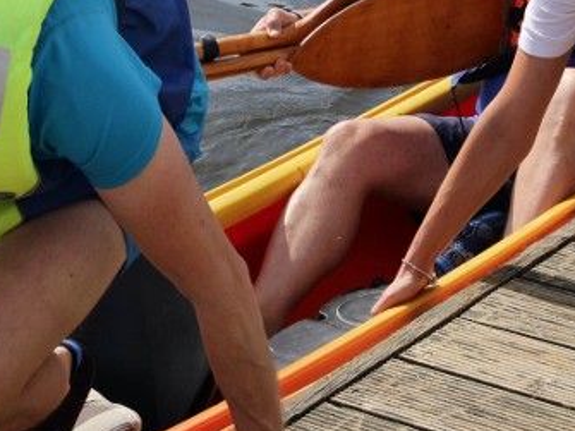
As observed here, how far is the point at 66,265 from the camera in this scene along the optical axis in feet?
8.07

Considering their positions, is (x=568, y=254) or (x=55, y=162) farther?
(x=568, y=254)

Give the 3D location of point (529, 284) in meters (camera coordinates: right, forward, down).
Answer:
(0.49, 3.39, 0.14)

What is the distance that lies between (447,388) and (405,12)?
1349 millimetres

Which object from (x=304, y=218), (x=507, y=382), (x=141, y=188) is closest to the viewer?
(x=141, y=188)

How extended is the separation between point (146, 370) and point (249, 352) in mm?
1039

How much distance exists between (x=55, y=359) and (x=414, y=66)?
177 centimetres

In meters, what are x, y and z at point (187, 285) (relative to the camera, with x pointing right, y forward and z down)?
(-0.13, 2.26, 0.09)

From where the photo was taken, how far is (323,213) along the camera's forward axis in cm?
381

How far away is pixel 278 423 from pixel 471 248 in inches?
66.2

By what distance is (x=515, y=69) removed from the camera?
10.7 feet

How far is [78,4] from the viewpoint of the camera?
222 cm

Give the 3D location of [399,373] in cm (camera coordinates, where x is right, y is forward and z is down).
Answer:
(20, 308, 29)

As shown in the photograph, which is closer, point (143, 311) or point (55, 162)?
point (55, 162)

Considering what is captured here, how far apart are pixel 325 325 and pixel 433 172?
0.54 meters

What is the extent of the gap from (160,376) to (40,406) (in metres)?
0.66

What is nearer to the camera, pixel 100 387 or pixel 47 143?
pixel 47 143

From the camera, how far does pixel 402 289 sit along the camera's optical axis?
10.9ft

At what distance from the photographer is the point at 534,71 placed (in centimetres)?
325

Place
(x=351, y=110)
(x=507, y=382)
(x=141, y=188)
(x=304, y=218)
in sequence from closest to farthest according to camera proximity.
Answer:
(x=141, y=188) < (x=507, y=382) < (x=304, y=218) < (x=351, y=110)

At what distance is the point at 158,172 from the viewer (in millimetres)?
2180

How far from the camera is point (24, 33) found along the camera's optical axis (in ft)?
6.98

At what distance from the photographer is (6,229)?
253cm
